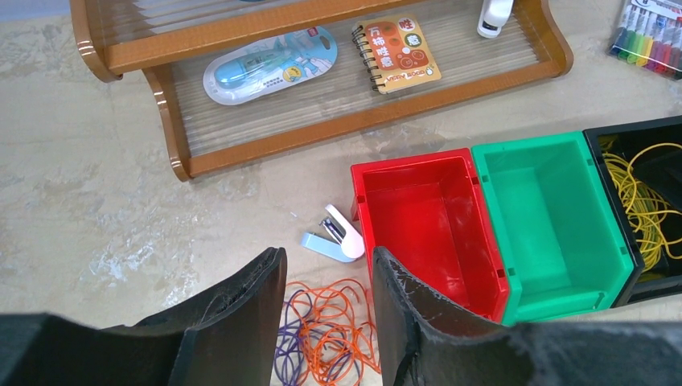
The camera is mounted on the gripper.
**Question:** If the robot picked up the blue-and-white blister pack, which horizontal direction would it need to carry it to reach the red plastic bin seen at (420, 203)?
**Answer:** Right.

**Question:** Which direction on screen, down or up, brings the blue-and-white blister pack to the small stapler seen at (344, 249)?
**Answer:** Down.

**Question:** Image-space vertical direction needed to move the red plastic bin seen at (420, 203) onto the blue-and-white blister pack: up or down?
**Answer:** Up.

